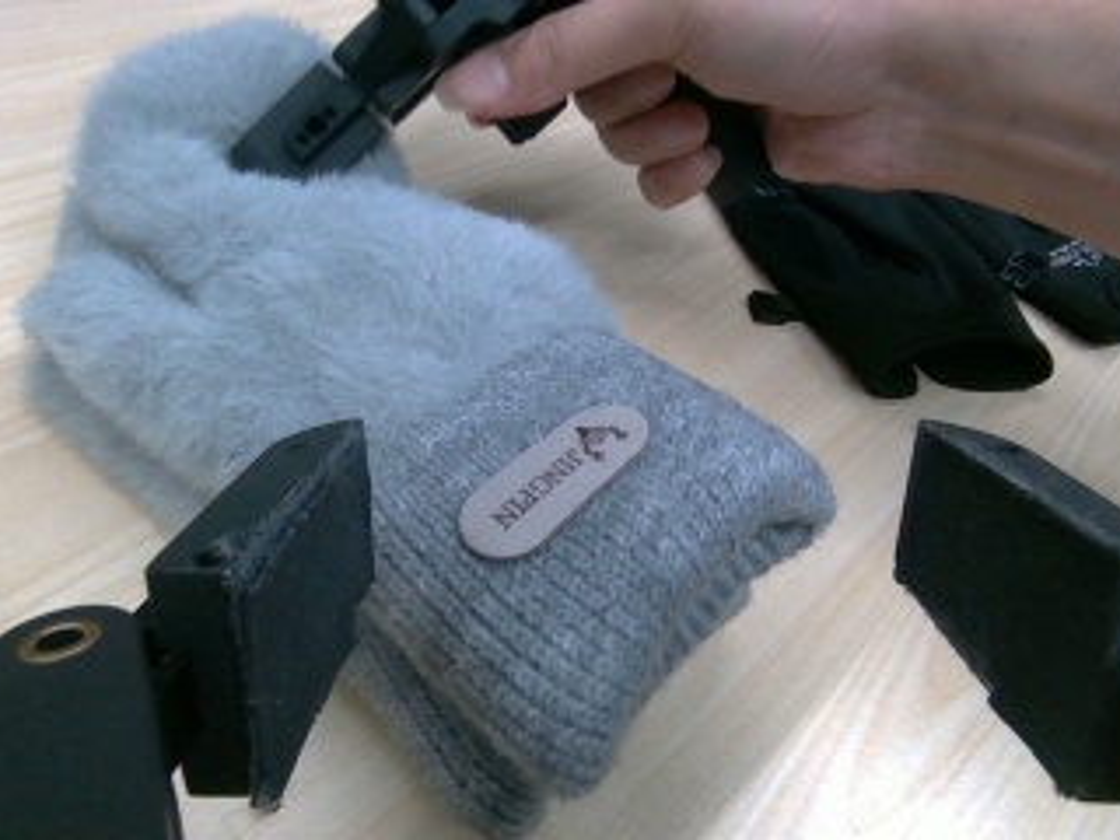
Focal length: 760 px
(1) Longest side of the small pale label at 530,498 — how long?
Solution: approx. 0.036 m
